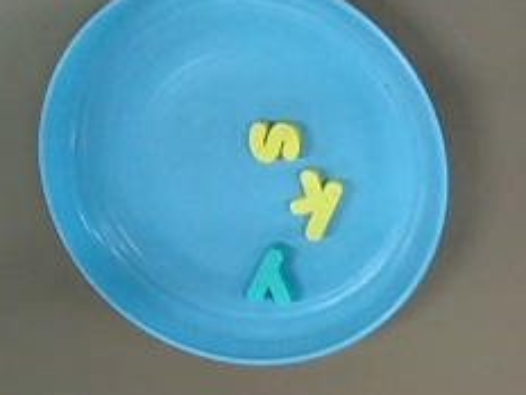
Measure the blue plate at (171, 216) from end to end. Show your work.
Physical size ~ 19.7 cm
Opposite edges: (94, 16), (391, 313)
Size in the image = sqrt((391 - 94)**2 + (313 - 16)**2) = 420 px
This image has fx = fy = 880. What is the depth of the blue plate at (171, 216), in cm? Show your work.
Depth = focal length * physical size / size in the image = 880 * 19.7 / 420 = 41.3 cm
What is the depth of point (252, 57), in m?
0.415
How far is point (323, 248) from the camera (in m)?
0.453
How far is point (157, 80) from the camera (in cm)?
42.2
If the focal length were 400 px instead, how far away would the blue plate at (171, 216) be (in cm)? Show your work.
Depth = focal length * physical size / size in the image = 400 * 19.7 / 420 = 18.8 cm
